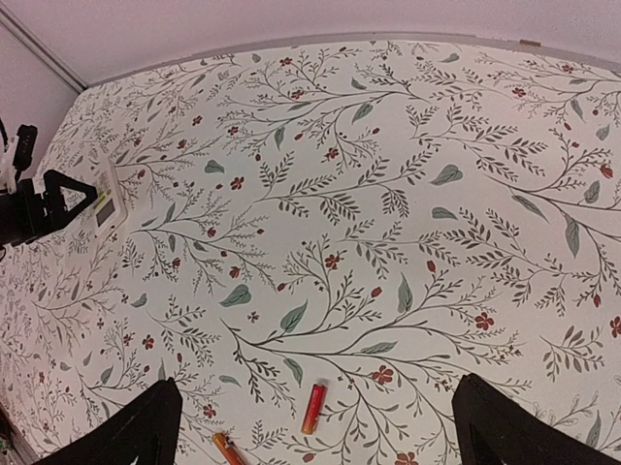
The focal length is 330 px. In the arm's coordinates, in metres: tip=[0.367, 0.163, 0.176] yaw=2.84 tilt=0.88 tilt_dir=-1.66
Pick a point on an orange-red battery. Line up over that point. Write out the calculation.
Orange-red battery: at (315, 402)
Going straight down, the gripper lands at: (369, 381)
Offset right in the picture ≈ -0.042 m
Offset up in the picture ≈ -0.015 m
Picture right, in the arm's axes = (cos(yaw), sin(yaw)) = (cos(2.84), sin(2.84)) = (-0.955, 0.297)
Picture up, in the arm's axes = (-sin(yaw), cos(yaw)) = (-0.297, -0.955)
Move = offset right × picture right + offset up × picture up = -0.042 × (-0.955, 0.297) + (-0.015) × (-0.297, -0.955) = (0.045, 0.002) m
New position = tip + move = (0.367, 0.163) + (0.045, 0.002) = (0.412, 0.165) m
Distance to move = √(0.045² + 0.002²) = 0.045 m
Lined up to begin with (within 0.02 m)? 0.045 ≥ 0.02, so no
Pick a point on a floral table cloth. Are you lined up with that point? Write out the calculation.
Floral table cloth: at (382, 220)
Going straight down, the gripper lands at: (369, 381)
Offset right in the picture ≈ 0.022 m
Offset up in the picture ≈ 0.136 m
Picture right, in the arm's axes = (cos(yaw), sin(yaw)) = (cos(2.84), sin(2.84)) = (-0.955, 0.297)
Picture up, in the arm's axes = (-sin(yaw), cos(yaw)) = (-0.297, -0.955)
Move = offset right × picture right + offset up × picture up = 0.022 × (-0.955, 0.297) + 0.136 × (-0.297, -0.955) = (-0.061, -0.123) m
New position = tip + move = (0.367, 0.163) + (-0.061, -0.123) = (0.306, 0.040) m
Distance to move = √((-0.061)² + (-0.123)²) = 0.137 m
Lined up (within 0.02 m)? 0.137 ≥ 0.02, so no
